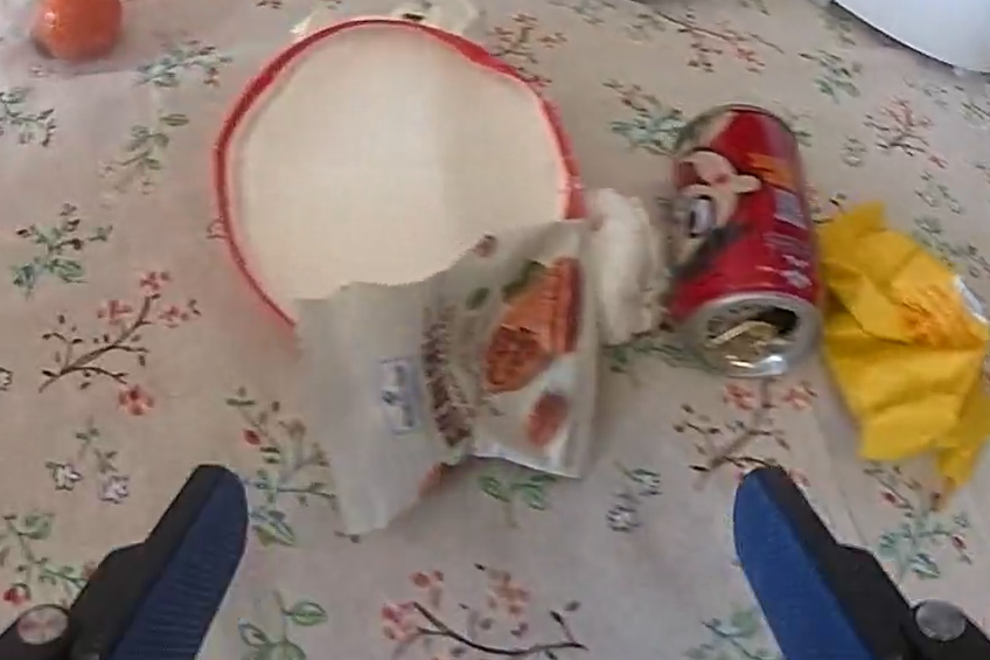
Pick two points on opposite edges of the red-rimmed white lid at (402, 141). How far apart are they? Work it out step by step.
Actual span ~ 11.3 cm
Endpoints: (222, 215), (532, 88)
Span in the image = sqrt((532 - 222)**2 + (215 - 88)**2) = 335 px
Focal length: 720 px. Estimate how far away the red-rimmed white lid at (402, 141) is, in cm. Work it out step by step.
Depth = focal length * actual span / span in the image = 720 * 11.3 / 335 = 24.3 cm
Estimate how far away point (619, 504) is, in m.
0.208
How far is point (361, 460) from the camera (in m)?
0.182
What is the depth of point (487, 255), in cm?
19.4
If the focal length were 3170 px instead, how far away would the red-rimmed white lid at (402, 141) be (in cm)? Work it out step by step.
Depth = focal length * actual span / span in the image = 3170 * 11.3 / 335 = 106.9 cm
